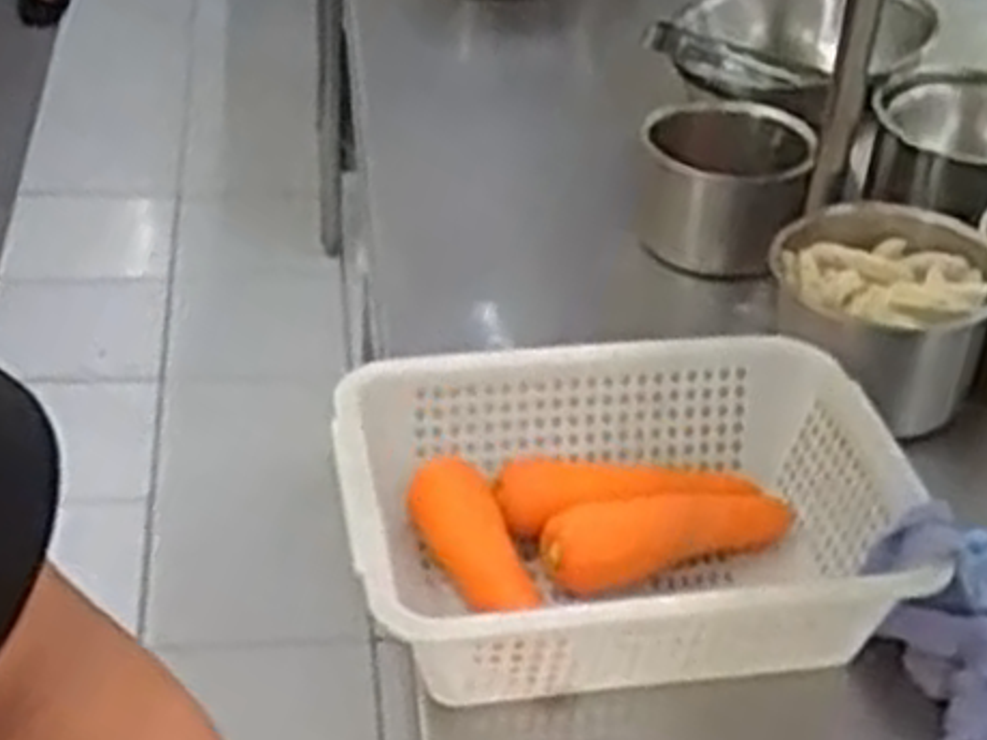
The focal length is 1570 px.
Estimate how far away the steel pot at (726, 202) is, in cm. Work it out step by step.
Opposite edges: (726, 101), (726, 281)
Physical size ≈ 14.0 cm
Size in the image = 281 - 101 = 180 px
Distance from the camera = focal length · physical size / size in the image = 1570 · 14.0 / 180 = 122.1 cm
